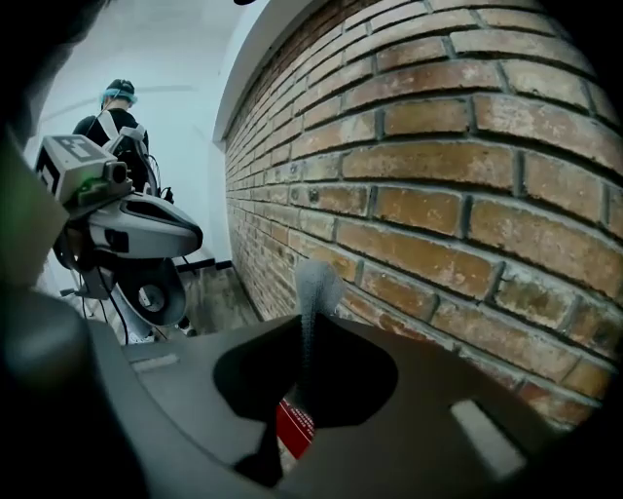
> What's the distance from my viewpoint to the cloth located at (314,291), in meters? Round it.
Its depth is about 0.10m.
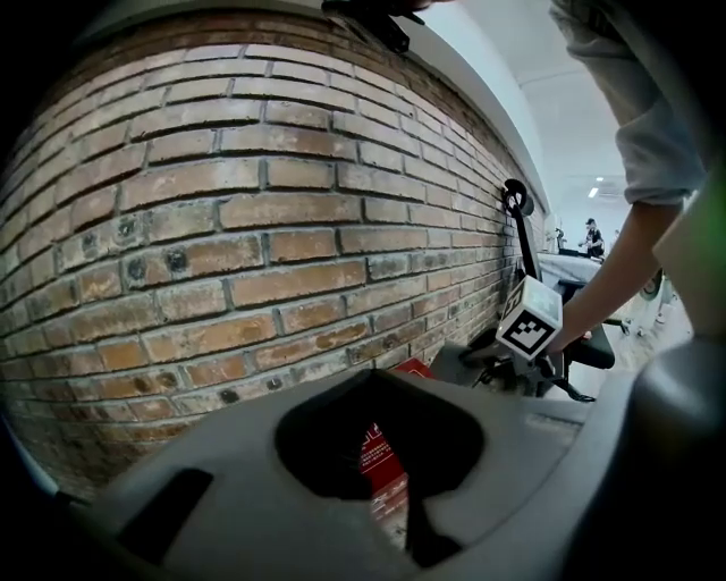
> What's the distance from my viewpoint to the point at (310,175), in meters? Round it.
Its depth is about 0.25m.
